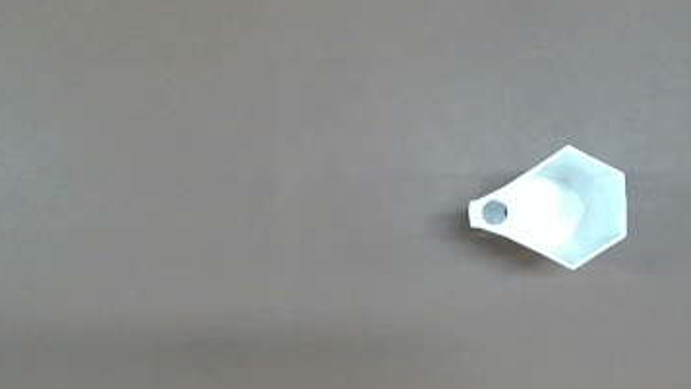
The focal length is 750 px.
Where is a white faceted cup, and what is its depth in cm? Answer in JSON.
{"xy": [566, 208], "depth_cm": 59.1}
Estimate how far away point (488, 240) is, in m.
0.639
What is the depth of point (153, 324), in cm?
65.2
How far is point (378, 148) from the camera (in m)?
0.633
